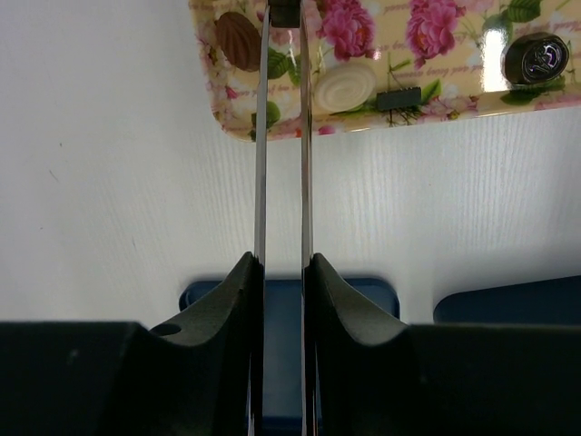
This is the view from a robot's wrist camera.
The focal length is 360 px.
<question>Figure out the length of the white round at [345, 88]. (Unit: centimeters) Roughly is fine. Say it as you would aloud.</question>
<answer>four centimetres</answer>
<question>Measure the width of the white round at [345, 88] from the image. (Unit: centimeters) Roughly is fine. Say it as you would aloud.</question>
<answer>three centimetres</answer>
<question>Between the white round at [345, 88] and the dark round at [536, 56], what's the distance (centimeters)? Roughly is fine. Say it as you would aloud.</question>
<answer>ten centimetres</answer>
